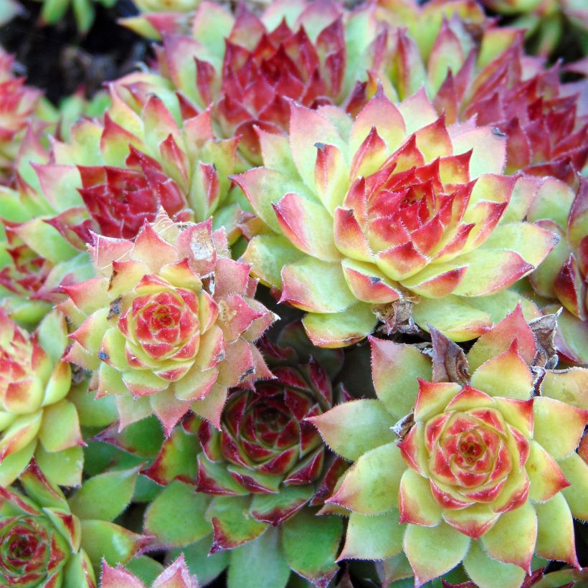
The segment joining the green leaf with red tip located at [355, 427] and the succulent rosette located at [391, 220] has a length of 48 millimeters.
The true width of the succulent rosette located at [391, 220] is 75 millimeters.
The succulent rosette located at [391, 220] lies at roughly 228 millimeters from the camera.
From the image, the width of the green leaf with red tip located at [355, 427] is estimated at 13 millimeters.
